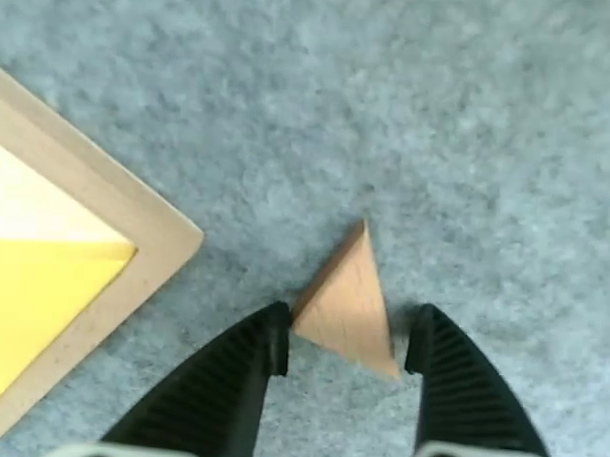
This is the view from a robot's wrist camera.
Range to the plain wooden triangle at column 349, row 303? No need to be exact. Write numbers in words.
One hundred eight millimetres.
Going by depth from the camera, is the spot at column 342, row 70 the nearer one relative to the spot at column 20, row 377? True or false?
True.
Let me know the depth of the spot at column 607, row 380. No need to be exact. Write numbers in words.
One hundred twenty-three millimetres.
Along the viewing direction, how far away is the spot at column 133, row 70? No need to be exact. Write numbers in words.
Ninety-three millimetres.
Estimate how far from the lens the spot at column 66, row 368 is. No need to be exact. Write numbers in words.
One hundred thirty millimetres.
